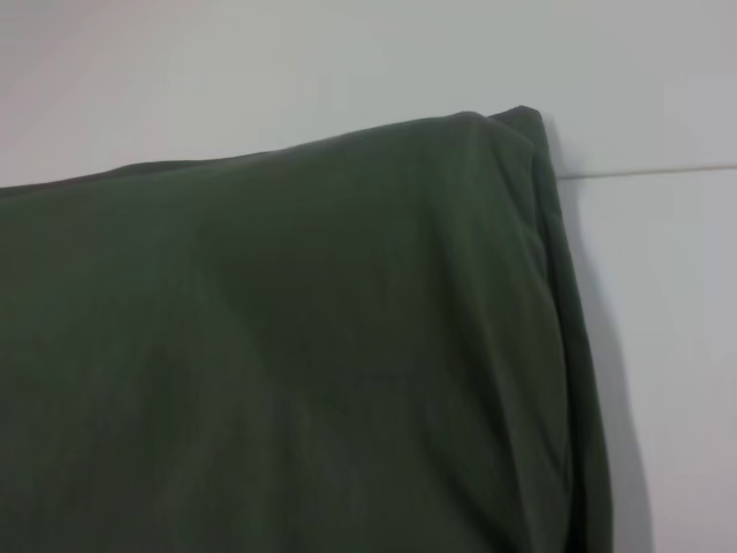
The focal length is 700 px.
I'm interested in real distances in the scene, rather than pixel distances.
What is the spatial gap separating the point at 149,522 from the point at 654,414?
0.510 feet

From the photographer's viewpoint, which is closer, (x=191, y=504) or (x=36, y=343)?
(x=191, y=504)

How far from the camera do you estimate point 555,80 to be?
1.052 feet

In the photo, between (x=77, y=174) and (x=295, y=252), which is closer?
(x=295, y=252)

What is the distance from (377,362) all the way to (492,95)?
0.154 m

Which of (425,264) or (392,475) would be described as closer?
(392,475)

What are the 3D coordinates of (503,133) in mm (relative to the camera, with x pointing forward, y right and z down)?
(272, 50, -57)

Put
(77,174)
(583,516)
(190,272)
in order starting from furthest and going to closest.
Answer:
(77,174)
(190,272)
(583,516)

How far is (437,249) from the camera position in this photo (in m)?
0.248

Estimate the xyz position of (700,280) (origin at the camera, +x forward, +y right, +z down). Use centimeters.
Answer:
(23.7, 11.0, 0.1)

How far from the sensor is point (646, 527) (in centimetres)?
19.2

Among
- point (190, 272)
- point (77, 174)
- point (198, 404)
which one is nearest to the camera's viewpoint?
point (198, 404)

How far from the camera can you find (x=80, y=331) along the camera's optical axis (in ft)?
0.860

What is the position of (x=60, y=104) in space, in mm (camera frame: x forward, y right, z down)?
(379, -169, -94)

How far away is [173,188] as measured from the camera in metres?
0.299

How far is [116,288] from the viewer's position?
0.272 m

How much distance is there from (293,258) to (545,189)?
0.322ft

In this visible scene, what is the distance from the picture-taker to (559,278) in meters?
0.242

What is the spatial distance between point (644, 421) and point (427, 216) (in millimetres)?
102

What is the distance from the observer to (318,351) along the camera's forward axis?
236 millimetres

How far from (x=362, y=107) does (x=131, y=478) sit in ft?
0.639

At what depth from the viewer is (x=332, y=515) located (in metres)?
0.204

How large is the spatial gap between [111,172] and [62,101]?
0.085 metres
